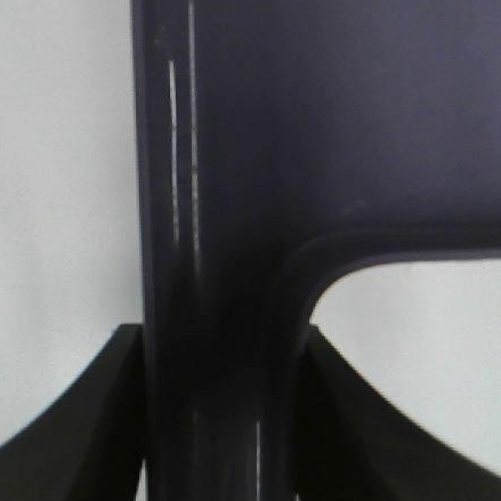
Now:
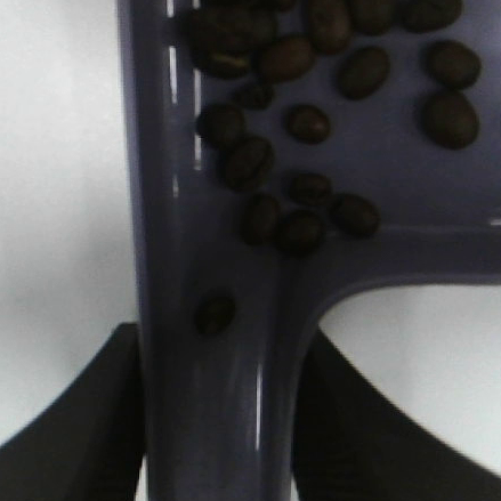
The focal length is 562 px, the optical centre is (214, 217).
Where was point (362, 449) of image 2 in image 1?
on the gripper
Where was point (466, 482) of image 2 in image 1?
on the gripper
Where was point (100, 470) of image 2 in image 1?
on the gripper
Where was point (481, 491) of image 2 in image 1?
on the gripper
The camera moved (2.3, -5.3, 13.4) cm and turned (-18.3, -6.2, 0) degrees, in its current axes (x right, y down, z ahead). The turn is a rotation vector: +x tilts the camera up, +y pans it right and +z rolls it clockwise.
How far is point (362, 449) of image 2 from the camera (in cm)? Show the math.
Same point in image 1: it moves with the camera, so can't triangulate
Estimated depth ≈ 7.4 cm
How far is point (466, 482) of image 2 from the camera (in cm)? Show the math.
Same point in image 1: it moves with the camera, so can't triangulate
Estimated depth ≈ 6.6 cm
